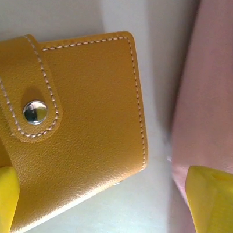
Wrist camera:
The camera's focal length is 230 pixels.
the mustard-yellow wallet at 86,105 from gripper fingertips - 31 millimetres
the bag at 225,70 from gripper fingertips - 83 millimetres
